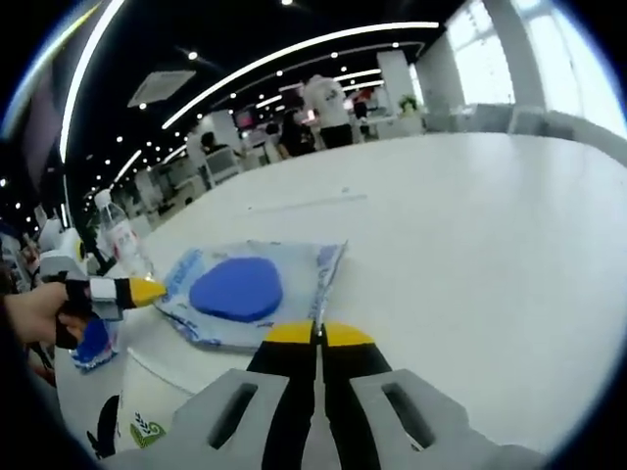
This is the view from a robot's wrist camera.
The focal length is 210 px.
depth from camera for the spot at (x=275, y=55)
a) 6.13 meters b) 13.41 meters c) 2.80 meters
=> c
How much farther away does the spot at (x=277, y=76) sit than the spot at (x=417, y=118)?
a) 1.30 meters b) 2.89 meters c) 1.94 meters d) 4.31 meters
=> c
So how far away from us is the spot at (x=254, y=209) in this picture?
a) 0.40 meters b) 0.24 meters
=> a
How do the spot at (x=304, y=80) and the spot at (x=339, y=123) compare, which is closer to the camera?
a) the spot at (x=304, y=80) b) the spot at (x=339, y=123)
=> b
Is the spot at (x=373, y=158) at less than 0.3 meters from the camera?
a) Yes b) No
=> b
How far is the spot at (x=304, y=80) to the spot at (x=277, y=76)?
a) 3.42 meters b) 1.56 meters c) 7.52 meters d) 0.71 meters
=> d
